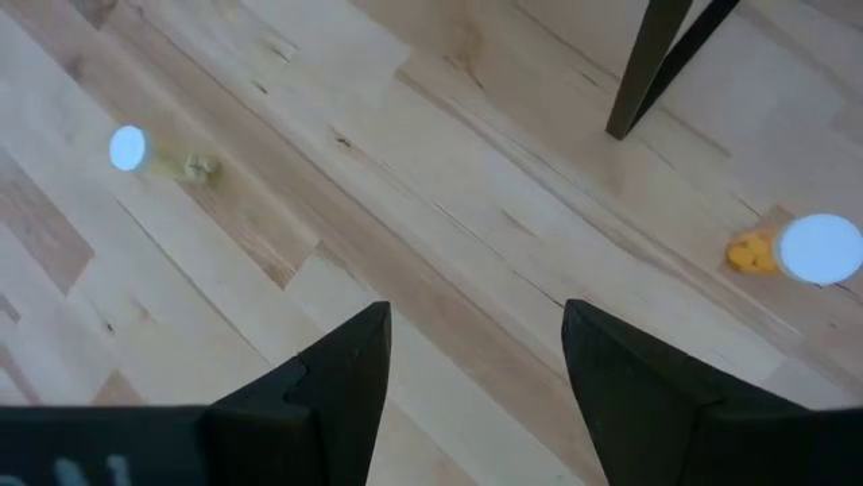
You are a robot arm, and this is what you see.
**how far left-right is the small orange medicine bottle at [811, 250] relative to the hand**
Right: 12.9 cm.

